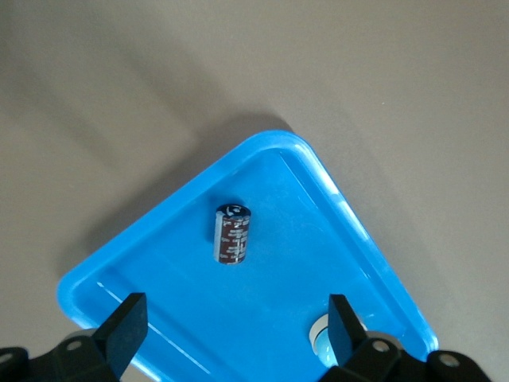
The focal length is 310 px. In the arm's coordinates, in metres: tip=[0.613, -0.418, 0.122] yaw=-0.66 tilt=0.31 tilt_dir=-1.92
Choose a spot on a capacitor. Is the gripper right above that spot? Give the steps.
Capacitor: at (232, 216)
Where the gripper would land: (232, 227)
Offset right in the image ≈ 0.000 m
Offset up in the image ≈ 0.008 m
Image right, in the arm's axes = (cos(yaw), sin(yaw)) = (cos(-0.66), sin(-0.66)) = (0.790, -0.613)
Image up, in the arm's axes = (-sin(yaw), cos(yaw)) = (0.613, 0.790)
Move = offset right × image right + offset up × image up = 0.000 × (0.790, -0.613) + 0.008 × (0.613, 0.790) = (0.005, 0.006) m
Target = tip + move = (0.613, -0.418) + (0.005, 0.006) = (0.618, -0.412) m
Length of the move = √(0.005² + 0.006²) = 0.008 m
Lined up (within 0.02 m)? 0.008 < 0.02, so yes
